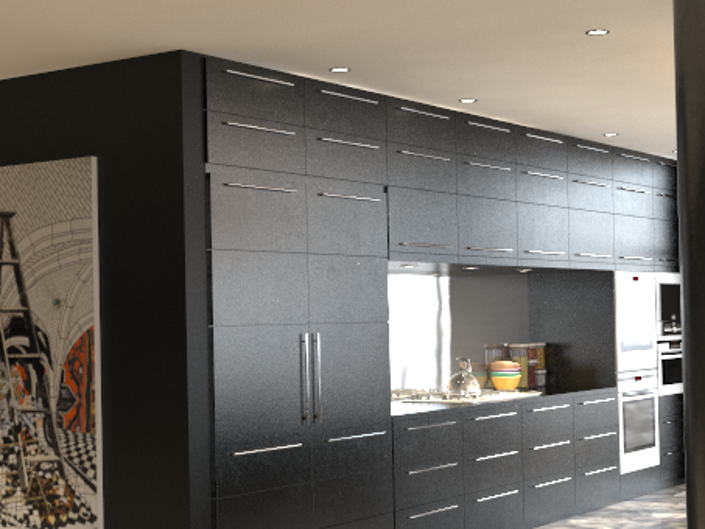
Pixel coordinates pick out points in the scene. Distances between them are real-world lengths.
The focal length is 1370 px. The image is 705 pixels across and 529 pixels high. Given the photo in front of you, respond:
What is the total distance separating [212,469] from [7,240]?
5.02 feet

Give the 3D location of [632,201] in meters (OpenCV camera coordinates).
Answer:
(2.03, -0.45, 9.89)

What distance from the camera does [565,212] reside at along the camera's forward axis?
899 cm

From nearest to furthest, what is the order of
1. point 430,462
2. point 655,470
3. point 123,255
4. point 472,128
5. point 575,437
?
point 123,255
point 430,462
point 472,128
point 575,437
point 655,470

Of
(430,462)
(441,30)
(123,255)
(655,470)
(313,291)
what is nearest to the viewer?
(441,30)

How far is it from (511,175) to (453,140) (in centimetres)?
69

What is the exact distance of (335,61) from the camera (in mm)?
6369

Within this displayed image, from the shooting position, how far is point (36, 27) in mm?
5539

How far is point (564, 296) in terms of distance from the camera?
9.81 meters

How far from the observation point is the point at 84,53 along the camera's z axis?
6.09 meters

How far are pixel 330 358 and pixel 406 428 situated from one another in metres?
0.77

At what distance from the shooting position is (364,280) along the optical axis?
278 inches

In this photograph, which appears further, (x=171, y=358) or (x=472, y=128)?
(x=472, y=128)

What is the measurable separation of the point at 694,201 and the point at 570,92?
313 centimetres

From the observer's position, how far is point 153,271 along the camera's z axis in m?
6.07

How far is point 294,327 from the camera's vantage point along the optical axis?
21.5ft

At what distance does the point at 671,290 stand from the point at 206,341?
17.6ft

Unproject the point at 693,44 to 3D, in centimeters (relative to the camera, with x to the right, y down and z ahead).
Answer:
(108, -70, 434)

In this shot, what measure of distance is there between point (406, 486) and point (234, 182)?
2054 millimetres

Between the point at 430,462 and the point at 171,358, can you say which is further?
the point at 430,462

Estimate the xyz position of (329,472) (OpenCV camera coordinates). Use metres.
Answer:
(-0.11, 1.02, 6.73)

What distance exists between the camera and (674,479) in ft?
34.0

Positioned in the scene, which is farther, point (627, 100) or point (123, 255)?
point (627, 100)
